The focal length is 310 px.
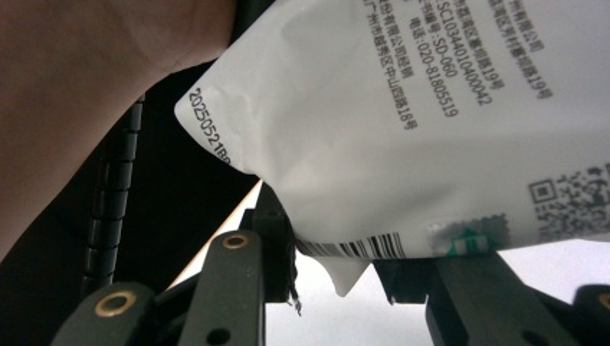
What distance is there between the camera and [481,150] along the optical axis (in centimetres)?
6.3

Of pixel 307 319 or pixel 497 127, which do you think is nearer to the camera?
pixel 497 127

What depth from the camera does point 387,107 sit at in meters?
0.07

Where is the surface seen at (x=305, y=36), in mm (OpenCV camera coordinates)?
(0, -33, 77)

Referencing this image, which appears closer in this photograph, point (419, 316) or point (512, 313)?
point (512, 313)

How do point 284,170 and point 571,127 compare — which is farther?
point 284,170

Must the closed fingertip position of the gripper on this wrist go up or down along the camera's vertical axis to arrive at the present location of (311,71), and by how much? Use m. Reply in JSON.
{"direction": "up", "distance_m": 0.032}

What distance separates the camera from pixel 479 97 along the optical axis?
65 millimetres

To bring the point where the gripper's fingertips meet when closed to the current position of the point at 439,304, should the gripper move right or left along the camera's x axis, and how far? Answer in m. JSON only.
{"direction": "right", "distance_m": 0.019}

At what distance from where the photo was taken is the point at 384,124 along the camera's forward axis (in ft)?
0.23

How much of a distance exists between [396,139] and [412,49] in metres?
0.02

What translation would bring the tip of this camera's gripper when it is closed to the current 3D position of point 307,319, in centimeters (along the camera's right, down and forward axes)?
(-0.7, 10.3, 12.1)

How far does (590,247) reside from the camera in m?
0.17

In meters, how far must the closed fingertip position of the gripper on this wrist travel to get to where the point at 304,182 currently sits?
0.04

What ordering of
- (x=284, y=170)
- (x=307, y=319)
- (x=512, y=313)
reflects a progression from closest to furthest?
(x=512, y=313) < (x=284, y=170) < (x=307, y=319)

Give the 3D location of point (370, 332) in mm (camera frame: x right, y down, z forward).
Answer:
(42, 101, 198)

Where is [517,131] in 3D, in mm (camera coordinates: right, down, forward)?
(42, -8, 61)

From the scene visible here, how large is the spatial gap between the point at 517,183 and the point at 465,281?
22 mm

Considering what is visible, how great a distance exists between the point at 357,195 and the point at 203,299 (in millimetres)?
38

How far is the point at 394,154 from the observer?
6.8 centimetres

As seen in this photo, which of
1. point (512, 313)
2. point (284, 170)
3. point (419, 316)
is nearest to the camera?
point (512, 313)

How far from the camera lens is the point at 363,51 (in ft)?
0.24

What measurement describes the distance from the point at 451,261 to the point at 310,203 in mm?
34

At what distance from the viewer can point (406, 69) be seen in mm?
70

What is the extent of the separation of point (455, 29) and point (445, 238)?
1.79 inches

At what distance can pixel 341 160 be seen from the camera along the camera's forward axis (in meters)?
0.07
